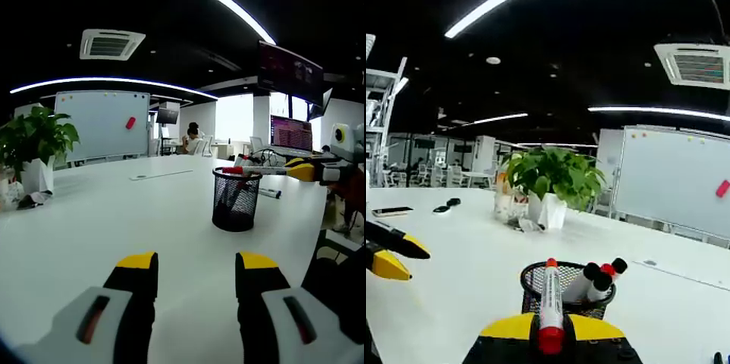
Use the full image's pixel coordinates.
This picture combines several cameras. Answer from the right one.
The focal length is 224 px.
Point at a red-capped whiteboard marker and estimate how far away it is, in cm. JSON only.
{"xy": [550, 300], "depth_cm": 13.7}
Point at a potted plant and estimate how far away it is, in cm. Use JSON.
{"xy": [553, 184], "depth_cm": 71.7}
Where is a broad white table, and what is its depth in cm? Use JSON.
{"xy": [452, 263], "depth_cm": 40.6}
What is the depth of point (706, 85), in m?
1.894
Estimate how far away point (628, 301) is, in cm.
34.8
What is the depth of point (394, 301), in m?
0.243
